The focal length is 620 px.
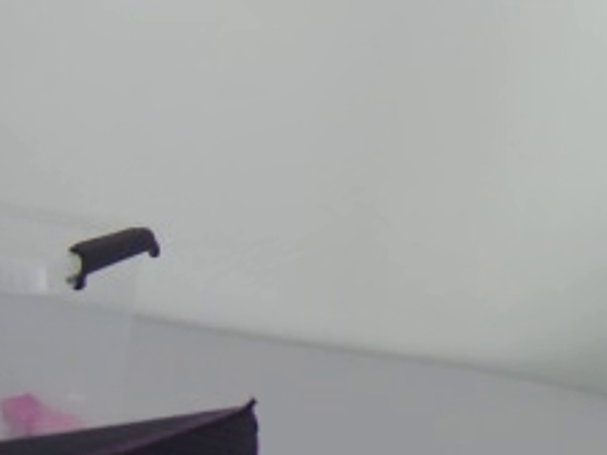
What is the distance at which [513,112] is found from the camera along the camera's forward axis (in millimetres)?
751

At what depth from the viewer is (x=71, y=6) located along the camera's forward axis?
30.77 inches

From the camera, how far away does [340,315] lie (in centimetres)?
80.4

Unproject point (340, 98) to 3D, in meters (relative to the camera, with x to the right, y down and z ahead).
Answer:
(0.043, -0.162, 0.768)

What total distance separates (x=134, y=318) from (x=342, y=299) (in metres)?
0.28

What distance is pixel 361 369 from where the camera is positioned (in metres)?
0.73

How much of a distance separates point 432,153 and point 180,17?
37.7 cm

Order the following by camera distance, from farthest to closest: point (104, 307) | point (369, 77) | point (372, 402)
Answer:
1. point (369, 77)
2. point (372, 402)
3. point (104, 307)

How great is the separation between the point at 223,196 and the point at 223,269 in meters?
0.10

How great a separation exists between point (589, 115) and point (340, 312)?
0.42 metres

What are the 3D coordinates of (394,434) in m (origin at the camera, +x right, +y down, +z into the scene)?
(0.082, 0.197, 0.560)

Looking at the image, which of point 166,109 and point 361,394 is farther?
point 166,109

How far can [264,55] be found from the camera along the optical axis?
769 mm

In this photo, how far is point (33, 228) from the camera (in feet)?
1.62

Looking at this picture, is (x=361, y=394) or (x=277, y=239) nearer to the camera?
(x=361, y=394)

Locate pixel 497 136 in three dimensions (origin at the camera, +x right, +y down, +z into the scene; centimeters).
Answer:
(24.5, -11.9, 75.8)

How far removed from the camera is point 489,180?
2.513ft

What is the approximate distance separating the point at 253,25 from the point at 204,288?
0.34 meters

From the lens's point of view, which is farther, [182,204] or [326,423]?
[182,204]

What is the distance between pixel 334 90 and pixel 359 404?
0.39 metres

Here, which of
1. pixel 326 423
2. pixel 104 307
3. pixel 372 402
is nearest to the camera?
pixel 104 307

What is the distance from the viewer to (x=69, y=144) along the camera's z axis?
0.81m

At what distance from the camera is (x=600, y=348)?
78.2 cm
